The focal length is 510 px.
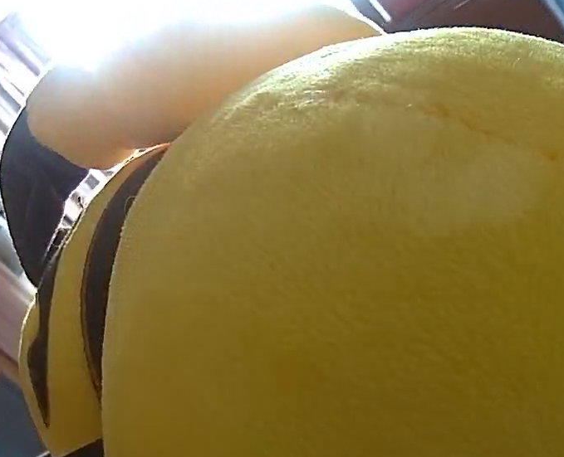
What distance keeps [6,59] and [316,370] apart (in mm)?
4231

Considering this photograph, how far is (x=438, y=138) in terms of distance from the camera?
0.060 metres

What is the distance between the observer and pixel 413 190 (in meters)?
0.057

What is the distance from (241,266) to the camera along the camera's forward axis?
0.204 ft

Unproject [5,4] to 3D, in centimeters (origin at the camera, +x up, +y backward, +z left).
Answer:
(181.7, -340.3, 229.9)

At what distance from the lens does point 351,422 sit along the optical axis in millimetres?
51

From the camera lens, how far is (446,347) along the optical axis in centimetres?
5.0

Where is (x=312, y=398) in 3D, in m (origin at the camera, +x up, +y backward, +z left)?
(-0.018, -0.053, -0.003)

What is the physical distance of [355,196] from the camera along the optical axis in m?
0.059

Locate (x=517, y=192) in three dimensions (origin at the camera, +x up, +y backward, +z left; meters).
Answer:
(0.005, -0.054, -0.026)

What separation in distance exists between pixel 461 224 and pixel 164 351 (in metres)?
0.040

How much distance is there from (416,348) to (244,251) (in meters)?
0.024

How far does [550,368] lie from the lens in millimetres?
46

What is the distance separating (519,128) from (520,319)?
0.024m

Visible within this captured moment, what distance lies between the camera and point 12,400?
2.423m

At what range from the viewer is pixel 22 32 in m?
3.485
